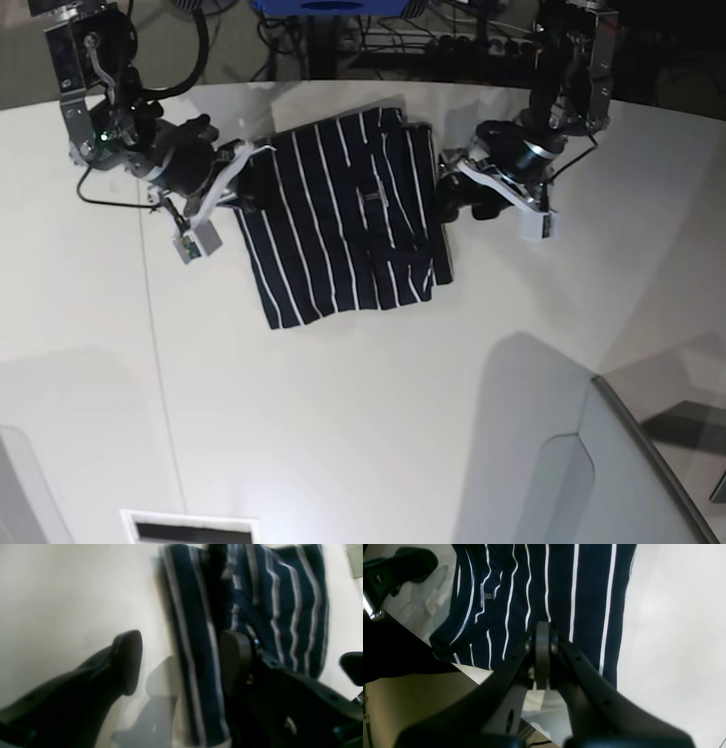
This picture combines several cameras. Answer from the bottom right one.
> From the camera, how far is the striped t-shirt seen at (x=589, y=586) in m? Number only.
0.168
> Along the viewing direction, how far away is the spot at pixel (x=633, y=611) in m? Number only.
0.163
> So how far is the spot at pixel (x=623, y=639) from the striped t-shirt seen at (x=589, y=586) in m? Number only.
0.068
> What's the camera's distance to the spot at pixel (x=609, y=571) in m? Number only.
0.160
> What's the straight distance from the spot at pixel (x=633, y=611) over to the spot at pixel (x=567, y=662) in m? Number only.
0.122
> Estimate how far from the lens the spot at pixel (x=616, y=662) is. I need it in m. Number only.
0.169
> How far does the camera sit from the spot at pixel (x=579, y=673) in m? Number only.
0.071
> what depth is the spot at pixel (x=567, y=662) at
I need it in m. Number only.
0.083
